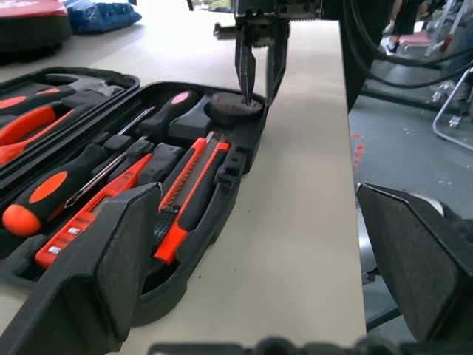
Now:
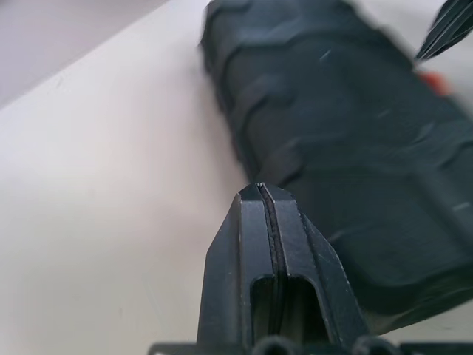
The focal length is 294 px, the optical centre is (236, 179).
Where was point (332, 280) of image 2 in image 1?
on the gripper
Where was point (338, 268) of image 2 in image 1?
on the gripper
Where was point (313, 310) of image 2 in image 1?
on the gripper
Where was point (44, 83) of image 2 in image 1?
out of view
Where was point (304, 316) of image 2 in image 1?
on the gripper
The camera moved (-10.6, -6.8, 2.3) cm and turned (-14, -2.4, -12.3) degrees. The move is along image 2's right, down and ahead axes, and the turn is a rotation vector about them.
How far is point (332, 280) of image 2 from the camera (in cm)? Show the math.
Same point in image 1: it moves with the camera, so can't triangulate
Depth ≈ 5.9 cm
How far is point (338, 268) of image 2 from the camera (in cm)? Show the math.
Same point in image 1: it moves with the camera, so can't triangulate
Depth ≈ 6.2 cm
